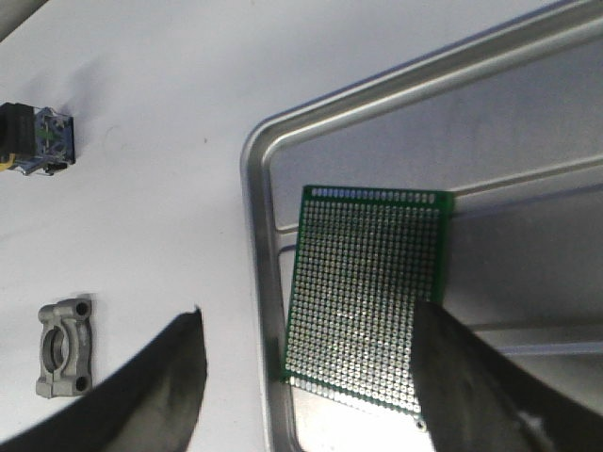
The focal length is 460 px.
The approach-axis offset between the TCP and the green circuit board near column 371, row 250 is 5.7 cm.
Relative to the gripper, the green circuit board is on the right.
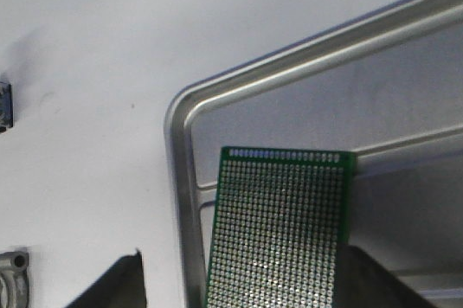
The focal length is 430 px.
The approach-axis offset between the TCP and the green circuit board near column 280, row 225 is 5.5 cm.
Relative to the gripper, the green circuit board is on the right.
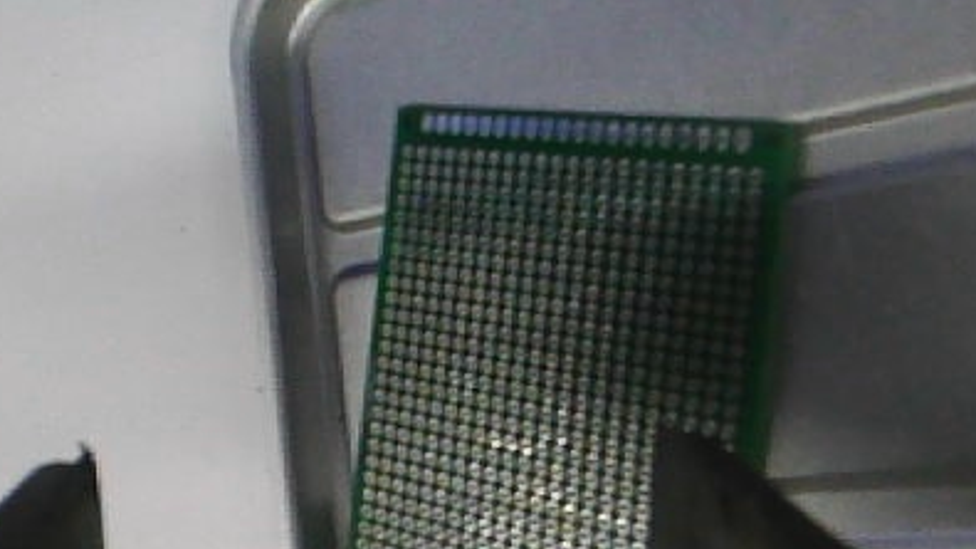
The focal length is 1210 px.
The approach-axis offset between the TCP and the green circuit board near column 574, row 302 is 5.5 cm.
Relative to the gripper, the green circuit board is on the right.
